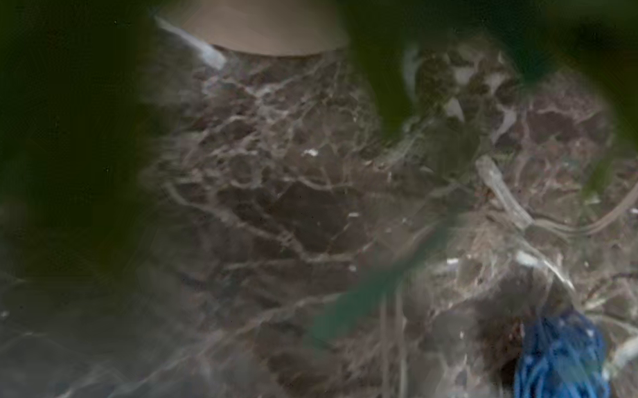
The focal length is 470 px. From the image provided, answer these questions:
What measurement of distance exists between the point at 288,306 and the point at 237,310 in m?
0.013

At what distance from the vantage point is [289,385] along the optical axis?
0.128 metres

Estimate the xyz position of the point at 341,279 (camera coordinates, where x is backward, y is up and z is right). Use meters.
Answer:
(-0.132, -0.021, 0.007)

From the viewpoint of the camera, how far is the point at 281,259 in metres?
0.133

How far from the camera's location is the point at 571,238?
13.3 cm

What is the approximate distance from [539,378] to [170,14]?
13.4 centimetres

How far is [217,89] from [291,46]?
0.077 feet

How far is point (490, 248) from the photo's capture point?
0.133 meters

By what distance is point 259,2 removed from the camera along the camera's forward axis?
0.142m

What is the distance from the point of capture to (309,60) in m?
0.140

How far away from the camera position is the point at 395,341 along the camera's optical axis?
13.0cm

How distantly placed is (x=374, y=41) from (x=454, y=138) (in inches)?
1.40

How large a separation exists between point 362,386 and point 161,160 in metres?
0.079

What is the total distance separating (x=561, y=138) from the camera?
0.452 ft

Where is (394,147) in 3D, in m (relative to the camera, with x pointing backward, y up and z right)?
(-0.137, 0.014, 0.023)

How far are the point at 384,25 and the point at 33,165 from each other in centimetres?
10.0

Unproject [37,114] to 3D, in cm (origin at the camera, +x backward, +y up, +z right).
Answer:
(-13.8, 2.0, -7.0)

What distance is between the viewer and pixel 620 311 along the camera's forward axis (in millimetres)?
130
